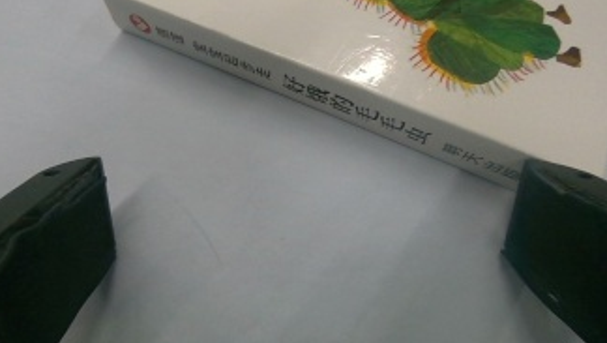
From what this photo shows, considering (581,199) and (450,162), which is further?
(450,162)

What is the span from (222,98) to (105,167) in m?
0.035

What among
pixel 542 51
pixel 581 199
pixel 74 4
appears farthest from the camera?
pixel 74 4

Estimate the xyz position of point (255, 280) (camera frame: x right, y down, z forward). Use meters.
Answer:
(-0.011, 0.025, 0.093)

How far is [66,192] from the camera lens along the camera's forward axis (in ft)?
0.229

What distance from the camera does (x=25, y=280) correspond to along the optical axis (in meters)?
0.059

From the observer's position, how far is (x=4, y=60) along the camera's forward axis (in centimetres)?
11.3

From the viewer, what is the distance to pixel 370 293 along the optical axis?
0.093 metres

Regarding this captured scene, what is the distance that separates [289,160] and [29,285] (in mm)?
63

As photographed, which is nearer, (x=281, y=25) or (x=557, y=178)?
(x=557, y=178)

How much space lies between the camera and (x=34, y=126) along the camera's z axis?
0.105m

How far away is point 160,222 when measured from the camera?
0.318 ft

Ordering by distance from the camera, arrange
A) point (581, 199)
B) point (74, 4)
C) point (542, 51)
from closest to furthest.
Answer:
point (581, 199) → point (542, 51) → point (74, 4)

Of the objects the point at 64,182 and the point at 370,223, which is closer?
the point at 64,182

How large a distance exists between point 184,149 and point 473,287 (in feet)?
0.256

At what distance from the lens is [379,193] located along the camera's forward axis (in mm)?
103

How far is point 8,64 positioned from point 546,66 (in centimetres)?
14.4

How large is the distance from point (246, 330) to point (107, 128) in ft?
0.209

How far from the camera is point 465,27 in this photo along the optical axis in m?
0.096

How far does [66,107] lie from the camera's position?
0.108m

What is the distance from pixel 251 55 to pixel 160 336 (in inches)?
2.75

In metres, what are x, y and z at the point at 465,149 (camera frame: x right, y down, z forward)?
(0.039, -0.005, 0.099)

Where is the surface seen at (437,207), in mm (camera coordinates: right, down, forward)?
(33, 9, 102)
